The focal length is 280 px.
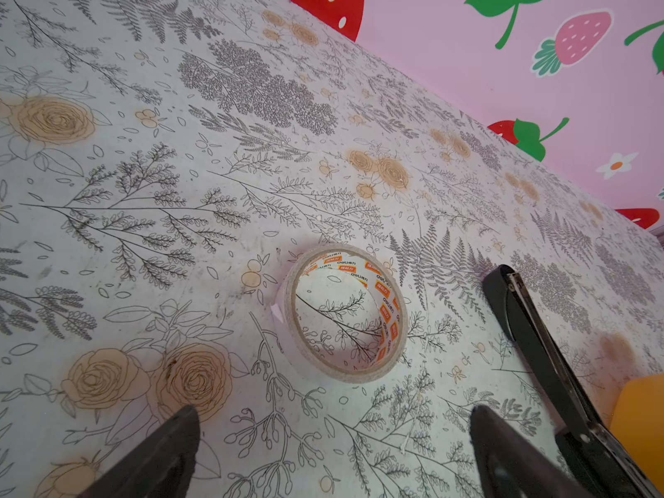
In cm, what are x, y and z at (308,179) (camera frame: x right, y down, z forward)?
(-2.1, -5.9, 25.8)

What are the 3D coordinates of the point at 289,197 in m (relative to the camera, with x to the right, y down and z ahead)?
(-0.036, -0.040, 0.238)

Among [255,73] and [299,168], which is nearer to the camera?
[299,168]

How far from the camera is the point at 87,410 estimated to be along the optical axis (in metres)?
0.128

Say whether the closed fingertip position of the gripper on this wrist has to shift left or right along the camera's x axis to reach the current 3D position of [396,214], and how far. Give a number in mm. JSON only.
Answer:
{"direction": "right", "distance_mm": 65}

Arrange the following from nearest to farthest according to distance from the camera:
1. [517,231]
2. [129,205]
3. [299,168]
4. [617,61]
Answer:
[129,205] → [299,168] → [517,231] → [617,61]

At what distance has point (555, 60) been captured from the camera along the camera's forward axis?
0.453 m

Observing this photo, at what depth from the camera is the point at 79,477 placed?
0.117 m

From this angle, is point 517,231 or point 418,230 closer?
point 418,230

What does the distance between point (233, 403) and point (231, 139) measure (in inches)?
7.55

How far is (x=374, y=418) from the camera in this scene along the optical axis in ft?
0.586

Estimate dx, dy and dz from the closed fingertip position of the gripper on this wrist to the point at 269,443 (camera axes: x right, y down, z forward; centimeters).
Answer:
(-3.5, 4.5, 5.7)

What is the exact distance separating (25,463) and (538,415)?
0.337m

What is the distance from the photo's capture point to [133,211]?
0.181 metres

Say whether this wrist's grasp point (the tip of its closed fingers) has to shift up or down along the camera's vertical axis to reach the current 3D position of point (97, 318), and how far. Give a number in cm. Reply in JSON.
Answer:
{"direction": "up", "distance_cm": 2.1}

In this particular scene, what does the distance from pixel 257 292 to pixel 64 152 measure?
0.145m

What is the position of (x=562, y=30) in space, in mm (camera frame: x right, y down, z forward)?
(347, -306, 426)

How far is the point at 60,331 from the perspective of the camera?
138mm

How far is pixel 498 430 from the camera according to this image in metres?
0.077

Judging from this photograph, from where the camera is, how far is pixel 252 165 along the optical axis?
23.8 cm

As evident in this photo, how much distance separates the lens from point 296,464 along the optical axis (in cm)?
14.9

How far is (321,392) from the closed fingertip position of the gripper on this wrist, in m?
0.087

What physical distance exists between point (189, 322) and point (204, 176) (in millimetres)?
105

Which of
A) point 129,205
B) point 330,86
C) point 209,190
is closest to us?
point 129,205

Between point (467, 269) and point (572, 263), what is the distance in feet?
0.764

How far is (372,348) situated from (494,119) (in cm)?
52.6

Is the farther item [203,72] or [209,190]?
[203,72]
